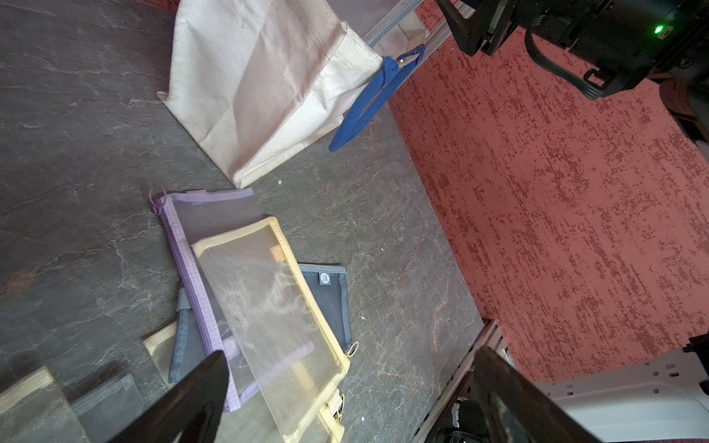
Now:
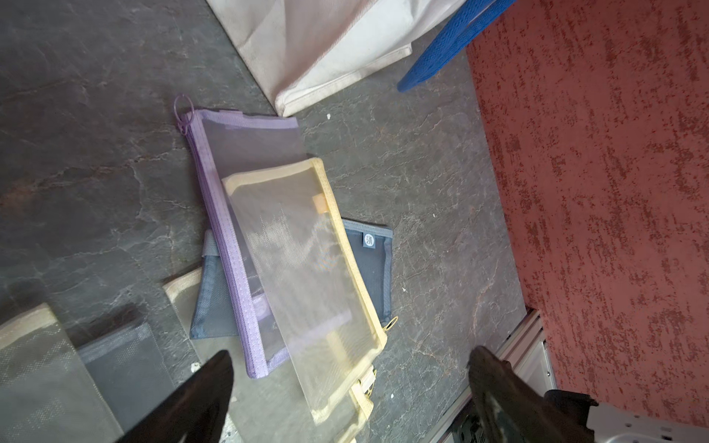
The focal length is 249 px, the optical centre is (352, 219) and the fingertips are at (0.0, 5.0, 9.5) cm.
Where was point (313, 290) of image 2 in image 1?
[277, 327]
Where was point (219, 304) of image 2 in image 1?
[193, 351]
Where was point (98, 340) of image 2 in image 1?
[85, 395]
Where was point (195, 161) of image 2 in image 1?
[168, 234]
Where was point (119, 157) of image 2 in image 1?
[103, 240]
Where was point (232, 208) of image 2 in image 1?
[200, 267]
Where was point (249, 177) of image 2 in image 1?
[214, 240]
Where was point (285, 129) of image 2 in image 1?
[243, 197]
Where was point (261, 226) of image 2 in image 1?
[227, 279]
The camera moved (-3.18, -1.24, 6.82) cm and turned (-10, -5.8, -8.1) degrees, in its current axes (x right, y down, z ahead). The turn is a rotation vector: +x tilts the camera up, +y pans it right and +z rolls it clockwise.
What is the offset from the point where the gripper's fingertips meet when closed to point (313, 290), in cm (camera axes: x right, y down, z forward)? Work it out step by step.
In image 1: (277, 327)
Lens distortion: small, but non-square pixels can throw off triangulation
Depth ≈ 26.8 cm
Right of the camera ≈ -4.2 cm
Down from the camera ≈ 7.1 cm
Offset = (right, down, depth) - fingertips = (-4.2, 7.1, 26.8) - (0.0, 5.0, 9.5) = (-4.2, 2.1, 17.3) cm
If I closed now, would that point be between the fingertips? no
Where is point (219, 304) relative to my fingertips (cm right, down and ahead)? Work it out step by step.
In image 1: (193, 351)
Lens distortion: small, but non-square pixels can throw off triangulation
Depth ≈ 20.7 cm
Right of the camera ≈ -11.0 cm
Down from the camera ≈ 6.6 cm
Offset = (right, down, depth) - fingertips = (-11.0, 6.6, 20.7) - (0.0, 5.0, 9.5) = (-11.0, 1.6, 11.2) cm
If I closed now, would that point be between the fingertips? no
